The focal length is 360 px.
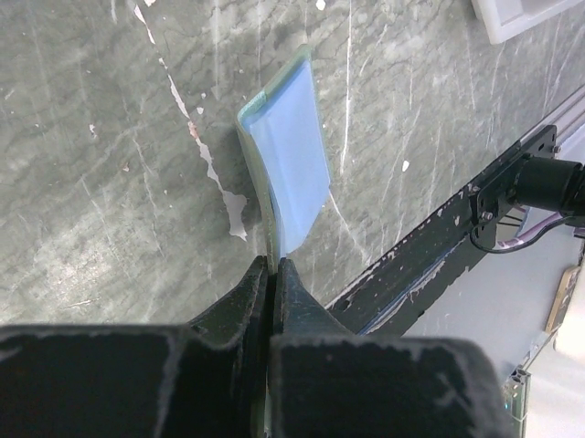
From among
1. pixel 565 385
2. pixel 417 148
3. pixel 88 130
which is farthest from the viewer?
pixel 565 385

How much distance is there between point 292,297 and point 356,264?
0.238 meters

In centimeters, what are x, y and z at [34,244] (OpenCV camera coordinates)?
(-13.0, 1.2, 17.9)

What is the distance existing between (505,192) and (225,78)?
38.9cm

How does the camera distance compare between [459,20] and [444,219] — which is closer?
[459,20]

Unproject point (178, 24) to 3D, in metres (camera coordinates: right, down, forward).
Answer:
(-0.061, -0.106, 0.191)

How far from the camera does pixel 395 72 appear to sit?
295 mm

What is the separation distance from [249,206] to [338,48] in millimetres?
130

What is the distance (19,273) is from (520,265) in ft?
2.126

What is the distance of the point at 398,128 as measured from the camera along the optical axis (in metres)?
0.314

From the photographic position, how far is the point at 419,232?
376mm

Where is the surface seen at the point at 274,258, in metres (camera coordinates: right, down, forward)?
(-0.007, 0.015, 0.144)

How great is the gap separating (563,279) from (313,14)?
0.778 meters

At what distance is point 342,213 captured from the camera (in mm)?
302

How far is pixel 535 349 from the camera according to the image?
2.509 ft

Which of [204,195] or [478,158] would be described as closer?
[204,195]

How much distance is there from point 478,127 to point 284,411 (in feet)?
1.417

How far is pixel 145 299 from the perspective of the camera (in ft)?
0.727

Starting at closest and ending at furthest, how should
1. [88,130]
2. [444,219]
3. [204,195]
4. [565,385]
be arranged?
1. [88,130]
2. [204,195]
3. [444,219]
4. [565,385]

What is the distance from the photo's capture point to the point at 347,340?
0.035 meters

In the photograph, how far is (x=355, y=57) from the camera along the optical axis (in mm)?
266

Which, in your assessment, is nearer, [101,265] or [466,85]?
[101,265]

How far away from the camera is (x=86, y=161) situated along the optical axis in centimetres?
18.3
